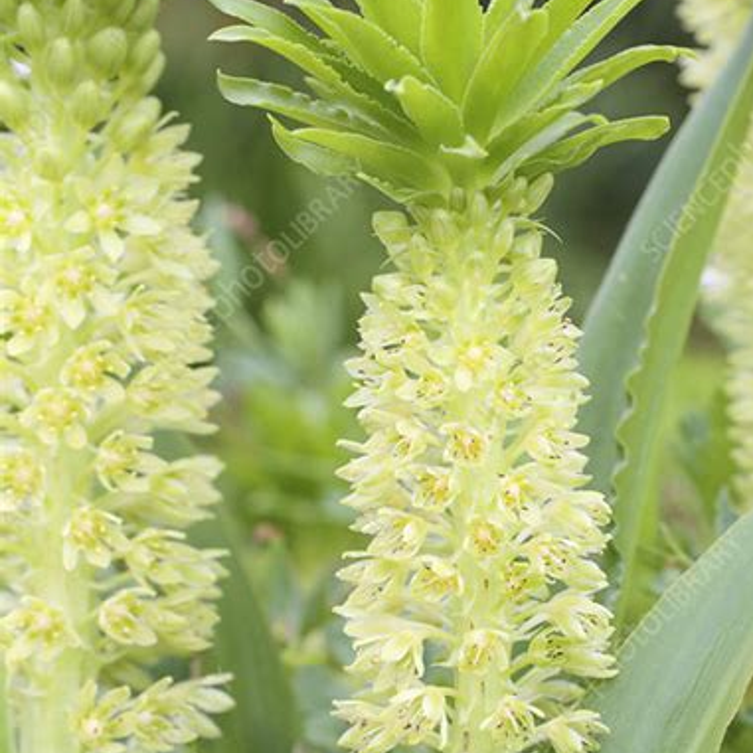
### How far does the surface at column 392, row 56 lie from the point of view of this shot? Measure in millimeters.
That's 691 mm.

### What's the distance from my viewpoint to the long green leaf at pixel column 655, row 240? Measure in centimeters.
86.6 cm from the camera.

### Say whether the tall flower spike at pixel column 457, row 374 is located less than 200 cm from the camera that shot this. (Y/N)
Y

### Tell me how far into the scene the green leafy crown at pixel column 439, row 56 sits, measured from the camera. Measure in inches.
About 27.1 in.

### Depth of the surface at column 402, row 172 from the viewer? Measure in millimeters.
About 706 mm.

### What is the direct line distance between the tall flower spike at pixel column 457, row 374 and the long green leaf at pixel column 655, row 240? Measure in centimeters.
Roughly 18.9 cm.

